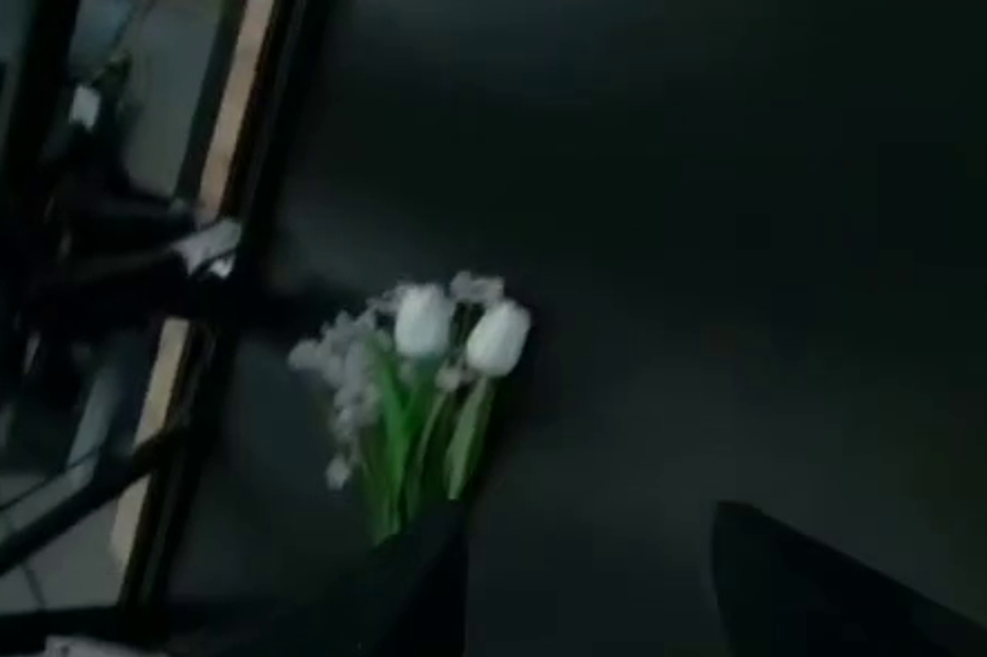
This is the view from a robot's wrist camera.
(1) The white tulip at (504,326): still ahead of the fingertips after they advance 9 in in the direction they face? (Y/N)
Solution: Y
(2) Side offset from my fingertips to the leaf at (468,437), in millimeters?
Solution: left by 49 mm
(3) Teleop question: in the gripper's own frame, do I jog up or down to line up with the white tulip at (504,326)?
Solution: down
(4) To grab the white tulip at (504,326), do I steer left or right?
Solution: left
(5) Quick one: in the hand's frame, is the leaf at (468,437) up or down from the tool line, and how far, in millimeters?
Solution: down by 130 mm
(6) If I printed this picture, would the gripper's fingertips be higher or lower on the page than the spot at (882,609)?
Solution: higher
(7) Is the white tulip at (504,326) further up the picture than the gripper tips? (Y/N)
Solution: Y
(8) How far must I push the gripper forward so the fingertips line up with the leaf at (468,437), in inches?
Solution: 13.3 in
